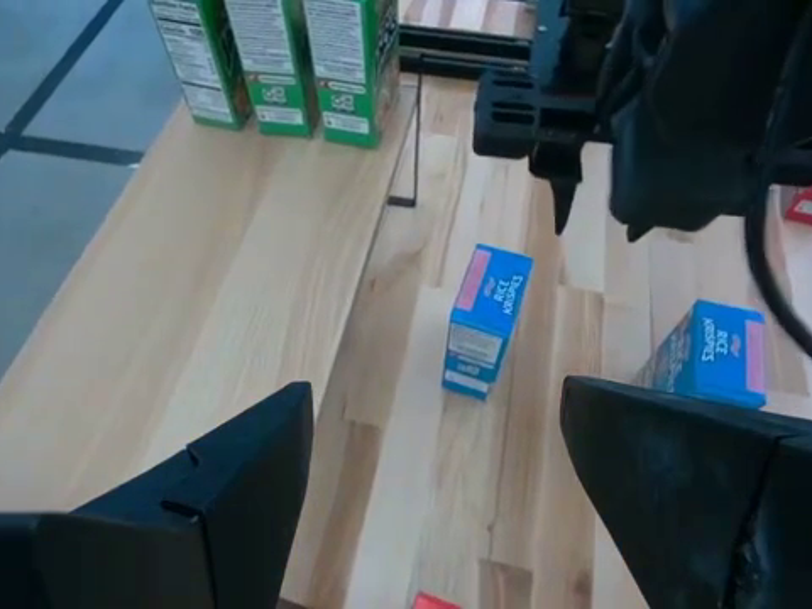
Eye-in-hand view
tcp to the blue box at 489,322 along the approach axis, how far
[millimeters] 256 millimeters.
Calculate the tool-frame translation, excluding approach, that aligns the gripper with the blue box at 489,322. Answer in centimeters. Right 6.2 centimeters / down 8.2 centimeters.
